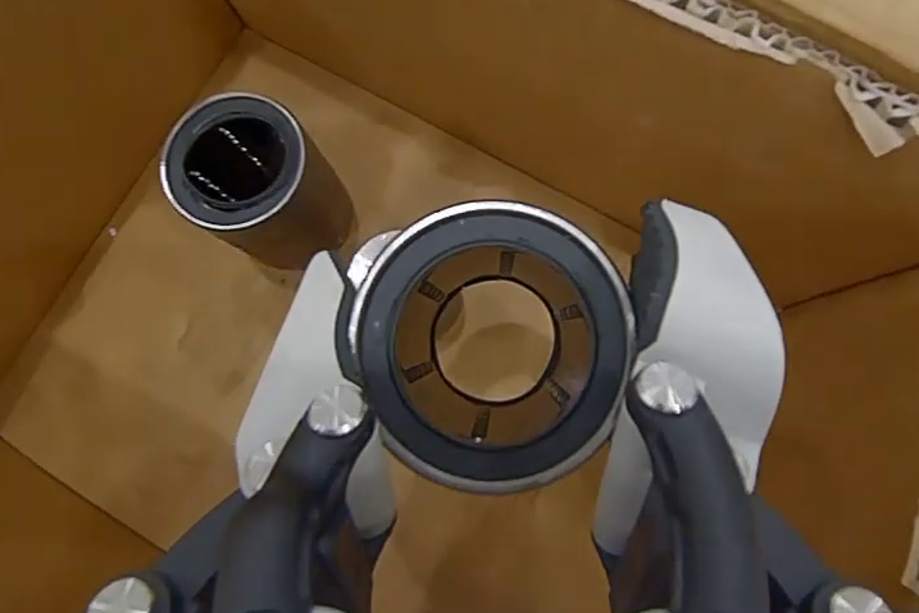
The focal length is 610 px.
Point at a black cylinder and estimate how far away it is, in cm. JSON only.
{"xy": [244, 169], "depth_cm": 23.2}
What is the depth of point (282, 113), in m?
0.212
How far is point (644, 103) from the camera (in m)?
0.176
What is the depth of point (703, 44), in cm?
13.9
